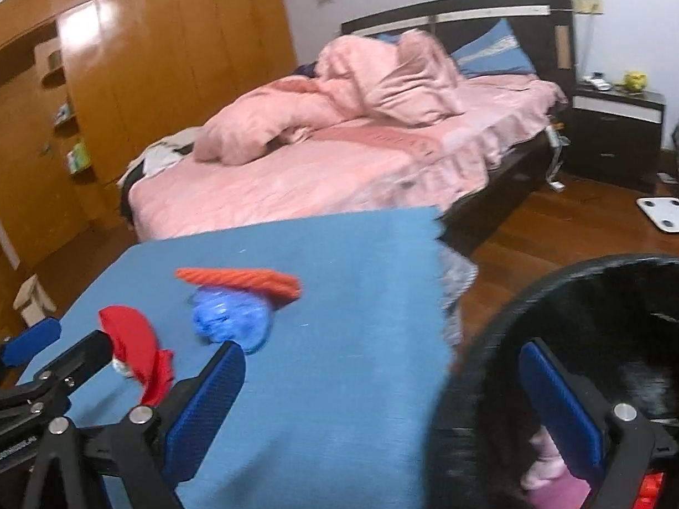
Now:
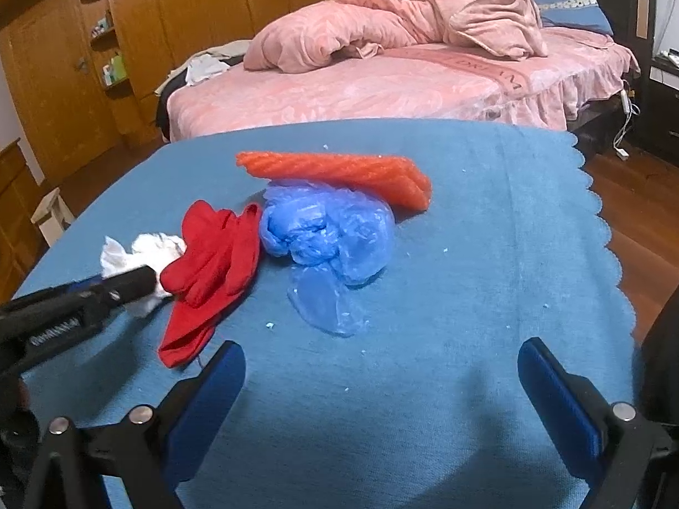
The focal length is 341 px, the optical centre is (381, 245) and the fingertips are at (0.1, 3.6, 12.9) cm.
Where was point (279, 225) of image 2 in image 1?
[202, 318]
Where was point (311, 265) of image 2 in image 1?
[221, 341]
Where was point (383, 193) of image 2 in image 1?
[264, 292]
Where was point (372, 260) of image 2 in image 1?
[254, 335]
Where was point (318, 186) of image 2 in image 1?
[226, 290]
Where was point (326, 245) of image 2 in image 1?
[227, 329]
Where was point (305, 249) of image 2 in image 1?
[216, 332]
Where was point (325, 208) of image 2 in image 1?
[227, 306]
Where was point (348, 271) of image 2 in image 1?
[241, 343]
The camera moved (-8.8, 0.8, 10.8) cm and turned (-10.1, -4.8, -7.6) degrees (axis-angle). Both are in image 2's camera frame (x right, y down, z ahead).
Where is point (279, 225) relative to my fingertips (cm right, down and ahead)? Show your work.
In image 1: (202, 318)
Lens distortion: too large to triangulate
Depth: about 19.2 cm
Right of the camera: about -5.9 cm
Down from the camera: about -1.1 cm
From the fingertips = (right, down, depth) - fingertips = (-5.9, -1.1, 19.2) - (0.1, 3.6, 12.9) = (-6.0, -4.7, 6.3) cm
If I closed now, would that point be between the fingertips? no
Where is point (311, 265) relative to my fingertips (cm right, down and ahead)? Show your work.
In image 1: (221, 341)
Lens distortion: too large to triangulate
Depth: about 18.8 cm
Right of the camera = (x - centre x) * depth / focal length = (311 - 381) * 18.8 / 341 = -3.9 cm
Down from the camera = (y - centre y) * depth / focal length = (265 - 245) * 18.8 / 341 = 1.1 cm
From the fingertips = (right, down, depth) - fingertips = (-3.9, 1.1, 18.8) - (0.1, 3.6, 12.9) = (-4.0, -2.5, 5.9) cm
If I closed now, would that point be between the fingertips? no
